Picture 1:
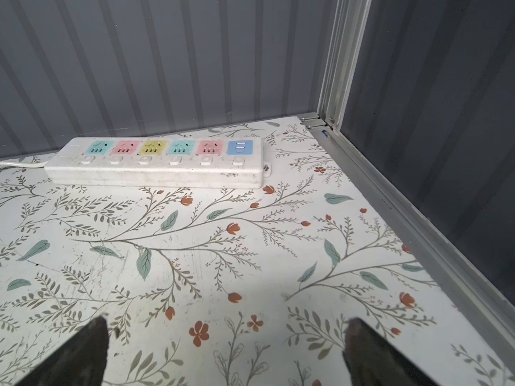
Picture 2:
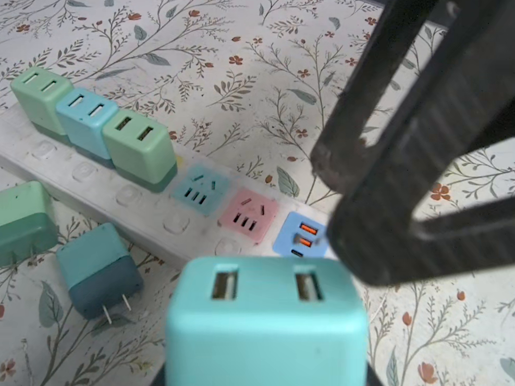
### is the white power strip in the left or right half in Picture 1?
left

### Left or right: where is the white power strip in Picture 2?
left

